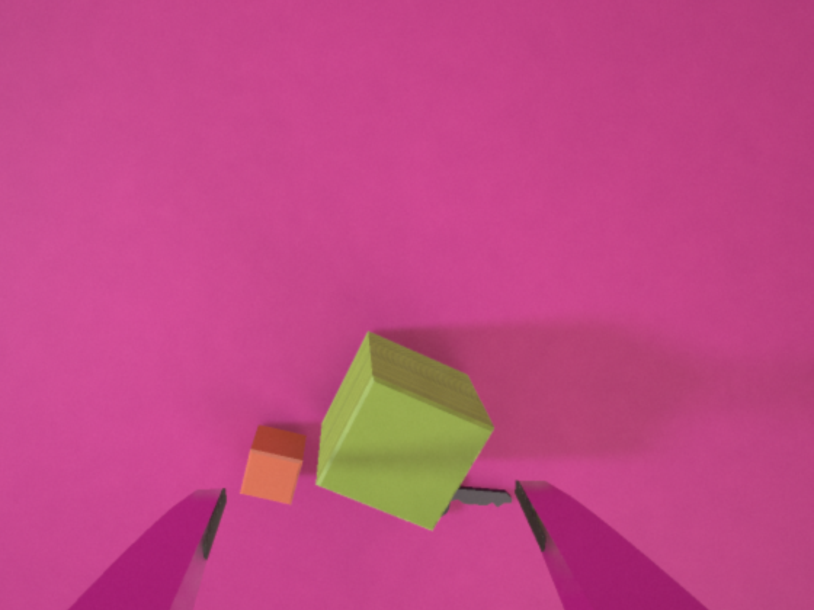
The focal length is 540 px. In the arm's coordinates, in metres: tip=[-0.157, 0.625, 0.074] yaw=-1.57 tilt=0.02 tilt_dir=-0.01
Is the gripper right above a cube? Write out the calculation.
Cube: at (401, 432)
Where the gripper would land: (368, 459)
Error right in the picture: about 0.011 m
Error up in the picture: about 0.010 m
Picture right, in the arm's axes = (cos(yaw), sin(yaw)) = (cos(-1.57), sin(-1.57)) = (0.001, -1.000)
Picture up, in the arm's axes = (-sin(yaw), cos(yaw)) = (1.000, 0.001)
Move = error right * picture right + error up * picture up = 0.011 * (0.001, -1.000) + 0.010 * (1.000, 0.001) = (0.010, -0.011) m
Goal = tip + move = (-0.157, 0.625) + (0.010, -0.011) = (-0.147, 0.614) m
Distance to move = sqrt(0.010^2 + (-0.011)^2) = 0.015 m
Lined up (within 0.02 m)? 0.015 < 0.02, so yes
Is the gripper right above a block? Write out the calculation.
Block: at (273, 464)
Where the gripper would land: (368, 459)
Error right in the picture: about -0.036 m
Error up in the picture: about -0.016 m
Picture right, in the arm's axes = (cos(yaw), sin(yaw)) = (cos(-1.57), sin(-1.57)) = (0.001, -1.000)
Picture up, in the arm's axes = (-sin(yaw), cos(yaw)) = (1.000, 0.001)
Move = error right * picture right + error up * picture up = -0.036 * (0.001, -1.000) + (-0.016) * (1.000, 0.001) = (-0.016, 0.036) m
Goal = tip + move = (-0.157, 0.625) + (-0.016, 0.036) = (-0.173, 0.661) m
Distance to move = sqrt((-0.016)^2 + 0.036^2) = 0.039 m
Lined up (within 0.02 m)? 0.039 >= 0.02, so no
